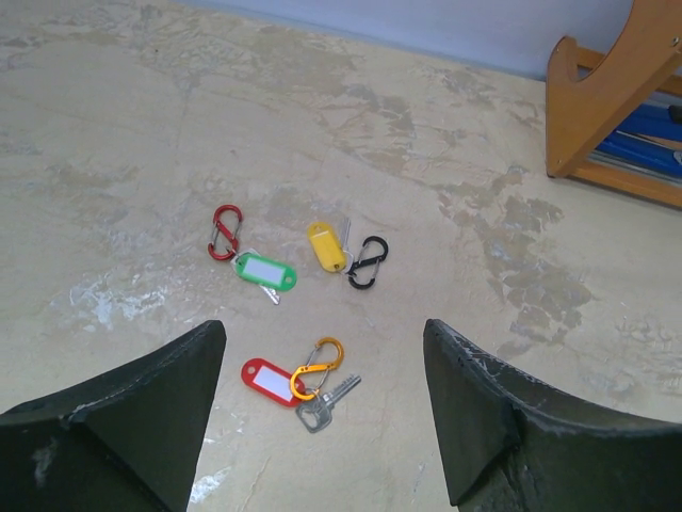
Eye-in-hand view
If this image were rotated a full 360 degrees, on which side of the black clip at [375, 260] would the red clip at [218, 228] be, right or left?
left

If tape were laid horizontally from the left edge of the picture, which would it reach only using more tape, the black clip at [375, 260] or the green key at [257, 269]?
the black clip

Judged from the camera's view, is the sentence 'the green key at [257, 269] is not on the gripper's right' true or false?
true

Suppose each object is pasted where the other one was. Is the red clip at [218, 228] now to the right or left of the yellow key at [325, 242]?
right

